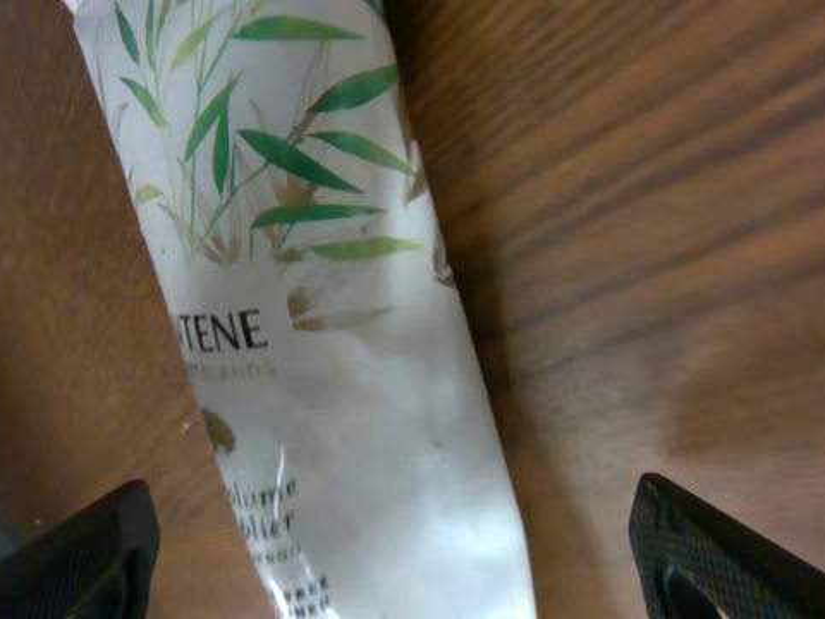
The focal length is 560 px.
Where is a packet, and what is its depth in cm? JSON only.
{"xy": [246, 86], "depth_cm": 7.9}
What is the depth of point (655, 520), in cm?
8.6
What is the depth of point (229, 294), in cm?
8.9
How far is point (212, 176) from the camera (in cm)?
8.4
